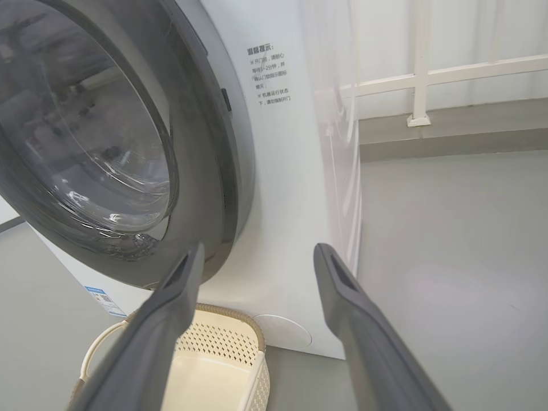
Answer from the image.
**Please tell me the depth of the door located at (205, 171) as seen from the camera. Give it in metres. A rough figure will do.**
The door located at (205, 171) sits about 0.26 m away.

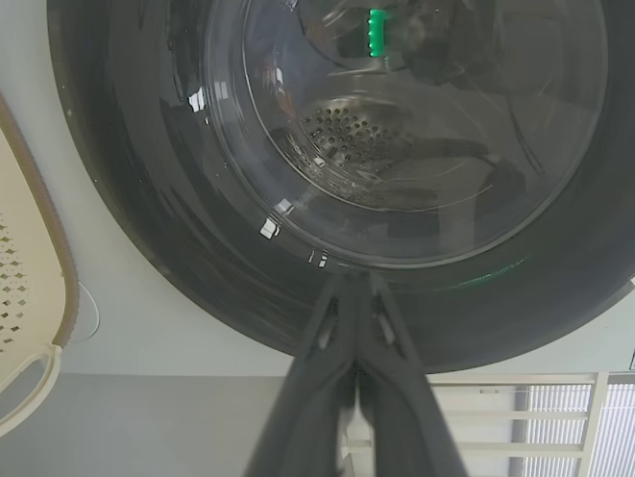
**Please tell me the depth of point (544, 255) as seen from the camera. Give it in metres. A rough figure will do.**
Point (544, 255) sits about 0.36 m away.

